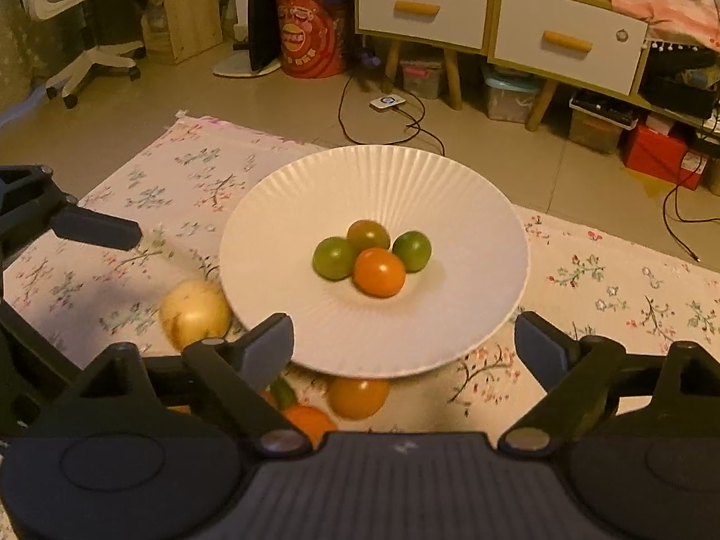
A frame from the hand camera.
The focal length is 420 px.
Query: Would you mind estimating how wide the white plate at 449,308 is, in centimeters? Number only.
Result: 20
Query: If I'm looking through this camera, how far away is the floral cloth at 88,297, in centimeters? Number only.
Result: 26
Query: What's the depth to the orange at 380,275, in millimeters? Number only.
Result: 274
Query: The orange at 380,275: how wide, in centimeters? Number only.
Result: 4
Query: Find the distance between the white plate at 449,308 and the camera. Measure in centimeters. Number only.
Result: 26
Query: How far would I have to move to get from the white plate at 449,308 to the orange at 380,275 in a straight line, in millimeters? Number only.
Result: 50
